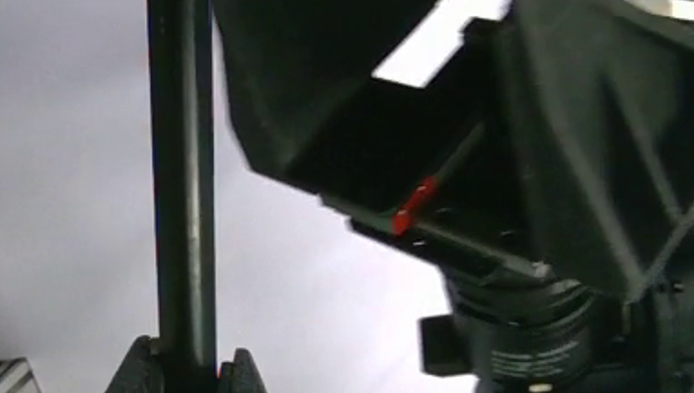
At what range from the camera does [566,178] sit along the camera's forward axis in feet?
0.556

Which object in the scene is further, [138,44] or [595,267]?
[138,44]

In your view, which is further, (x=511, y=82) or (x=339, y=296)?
(x=339, y=296)

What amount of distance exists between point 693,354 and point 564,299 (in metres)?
0.055

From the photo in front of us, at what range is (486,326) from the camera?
28.5 cm

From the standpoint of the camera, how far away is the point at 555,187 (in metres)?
0.172

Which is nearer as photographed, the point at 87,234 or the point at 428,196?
the point at 428,196

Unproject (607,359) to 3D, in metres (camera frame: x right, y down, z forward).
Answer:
(0.097, 0.062, 0.305)

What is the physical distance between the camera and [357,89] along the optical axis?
25.5cm

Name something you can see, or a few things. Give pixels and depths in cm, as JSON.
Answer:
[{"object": "shaft", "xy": [178, 100], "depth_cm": 11.1}]

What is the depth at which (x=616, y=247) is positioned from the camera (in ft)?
0.589

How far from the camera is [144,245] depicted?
0.667 m

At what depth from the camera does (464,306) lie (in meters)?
0.286

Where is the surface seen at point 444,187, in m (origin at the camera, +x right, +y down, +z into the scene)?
(0.027, -0.002, 0.233)

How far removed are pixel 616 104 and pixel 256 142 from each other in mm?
99

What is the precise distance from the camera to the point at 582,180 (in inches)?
6.70

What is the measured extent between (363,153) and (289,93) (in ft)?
0.099

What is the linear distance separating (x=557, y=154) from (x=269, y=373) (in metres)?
0.564
